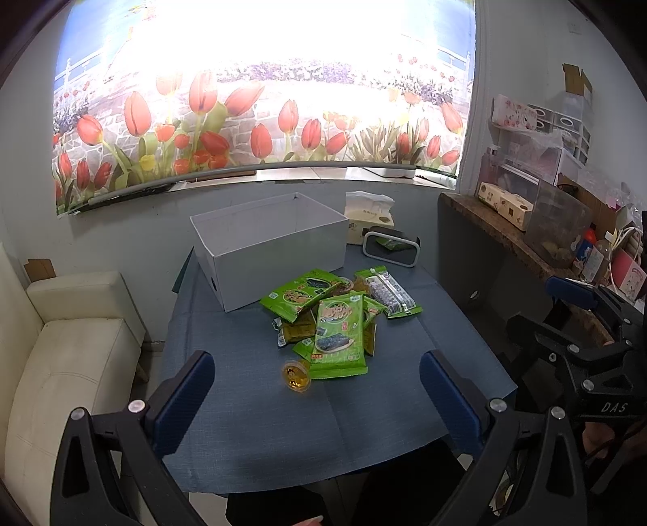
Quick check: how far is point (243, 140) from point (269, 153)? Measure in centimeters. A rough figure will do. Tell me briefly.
8 cm
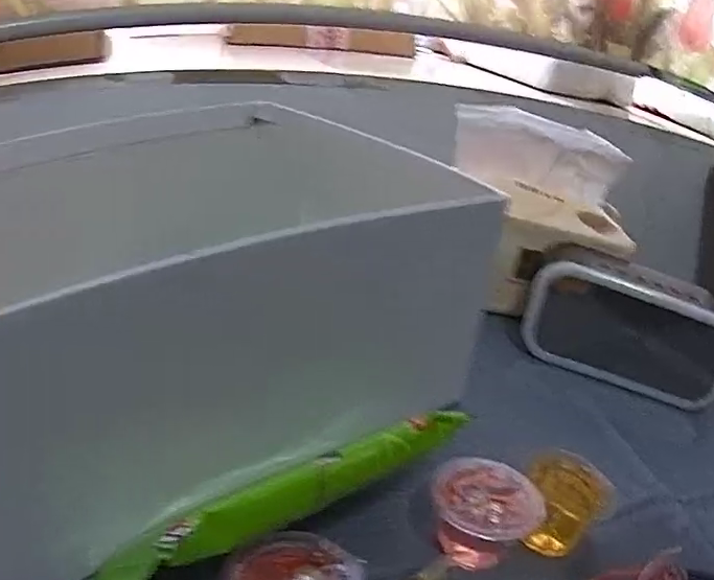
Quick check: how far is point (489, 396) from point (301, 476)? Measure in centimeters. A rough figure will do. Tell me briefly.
19 cm
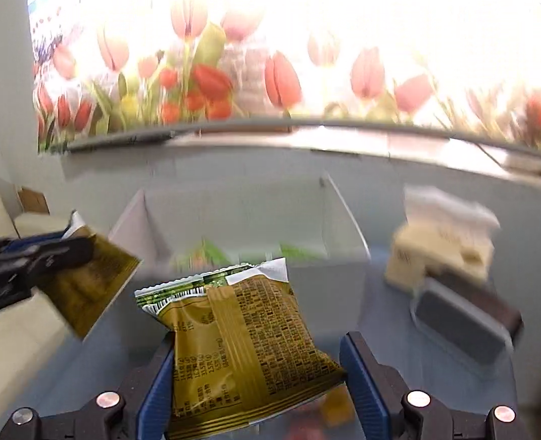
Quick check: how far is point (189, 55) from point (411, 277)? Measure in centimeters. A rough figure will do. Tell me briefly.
52 cm
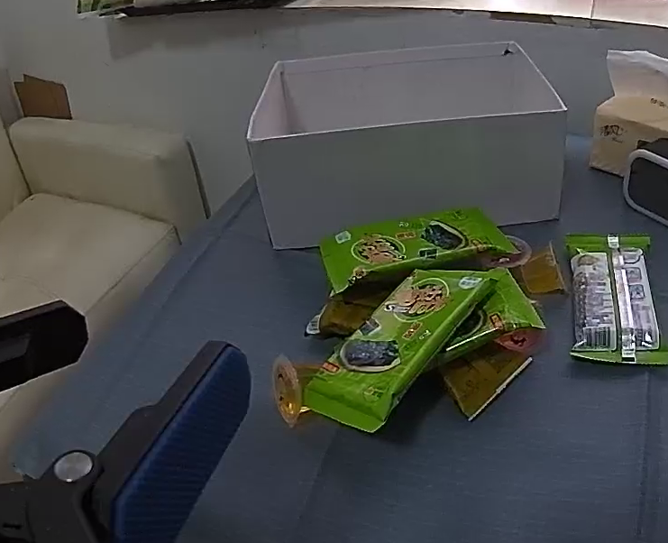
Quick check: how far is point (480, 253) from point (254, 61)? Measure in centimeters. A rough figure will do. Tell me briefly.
64 cm
